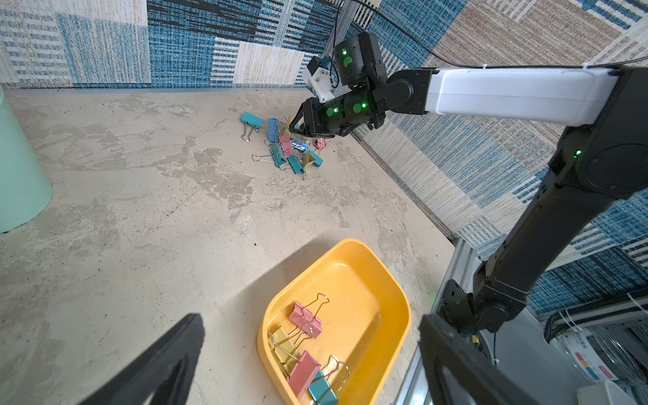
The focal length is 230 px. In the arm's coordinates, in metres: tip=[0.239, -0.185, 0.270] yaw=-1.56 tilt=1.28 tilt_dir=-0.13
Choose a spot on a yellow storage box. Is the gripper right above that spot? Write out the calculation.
Yellow storage box: at (354, 280)
Where the gripper would land: (220, 394)
Gap right in the image ≈ 0.205 m
Gap up in the image ≈ 0.167 m
Image right, in the arm's axes = (cos(yaw), sin(yaw)) = (cos(-1.56), sin(-1.56)) = (0.011, -1.000)
Image up, in the arm's axes = (-sin(yaw), cos(yaw)) = (1.000, 0.011)
Move = gap right × image right + gap up × image up = 0.205 × (0.011, -1.000) + 0.167 × (1.000, 0.011) = (0.169, -0.203) m
New position = tip + move = (0.239, -0.185) + (0.169, -0.203) = (0.408, -0.388) m
Length of the move = √(0.169² + (-0.203)²) = 0.264 m
Lined up (within 0.02 m)? 0.264 ≥ 0.02, so no
